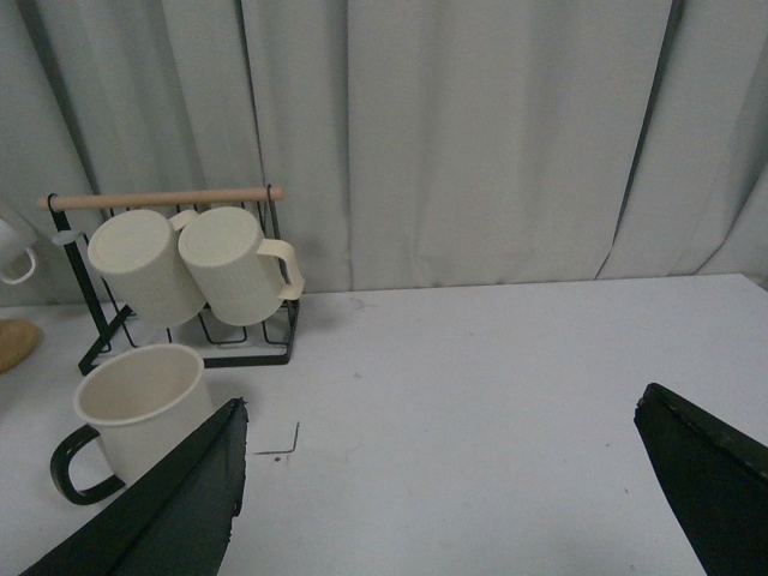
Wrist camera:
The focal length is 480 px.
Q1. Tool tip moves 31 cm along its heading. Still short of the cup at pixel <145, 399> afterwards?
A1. nope

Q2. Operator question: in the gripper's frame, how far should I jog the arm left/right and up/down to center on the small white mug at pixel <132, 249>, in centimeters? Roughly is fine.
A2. left: 24 cm, down: 11 cm

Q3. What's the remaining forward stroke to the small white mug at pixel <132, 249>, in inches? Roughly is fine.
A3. 12 in

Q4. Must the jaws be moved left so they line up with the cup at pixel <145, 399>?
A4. yep

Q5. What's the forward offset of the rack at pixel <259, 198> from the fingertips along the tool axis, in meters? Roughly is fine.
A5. 0.40 m

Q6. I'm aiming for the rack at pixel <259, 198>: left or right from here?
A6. left

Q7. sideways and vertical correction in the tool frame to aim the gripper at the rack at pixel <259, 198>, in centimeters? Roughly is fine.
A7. left: 14 cm, down: 9 cm

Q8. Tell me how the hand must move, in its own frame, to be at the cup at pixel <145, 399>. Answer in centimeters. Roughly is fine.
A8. left: 22 cm, down: 22 cm, forward: 24 cm

